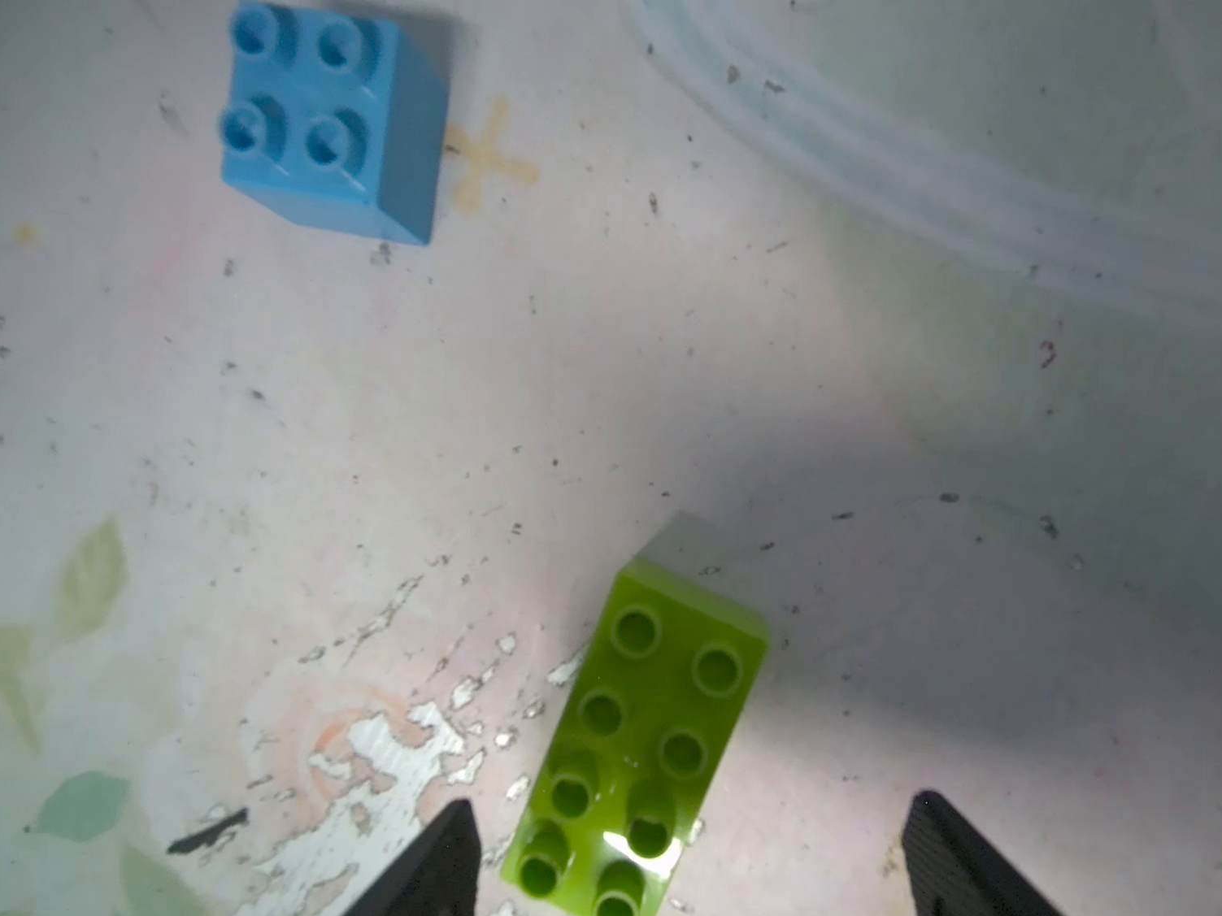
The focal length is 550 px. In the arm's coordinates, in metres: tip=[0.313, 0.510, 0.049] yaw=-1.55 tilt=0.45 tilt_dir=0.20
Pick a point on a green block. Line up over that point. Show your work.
Green block: pixel (676, 652)
Where the gripper would land: (689, 792)
Offset right in the picture: about -0.002 m
Offset up in the picture: about 0.025 m
Picture right, in the arm's axes = (cos(yaw), sin(yaw)) = (cos(-1.55), sin(-1.55)) = (0.021, -1.000)
Picture up, in the arm's axes = (-sin(yaw), cos(yaw)) = (1.000, 0.021)
Move = offset right * picture right + offset up * picture up = -0.002 * (0.021, -1.000) + 0.025 * (1.000, 0.021) = (0.025, 0.003) m
Target = tip + move = (0.313, 0.510) + (0.025, 0.003) = (0.338, 0.513) m
Distance to move = sqrt(0.025^2 + 0.003^2) = 0.025 m
Lined up before the move (within 0.02 m)? 0.025 >= 0.02, so no
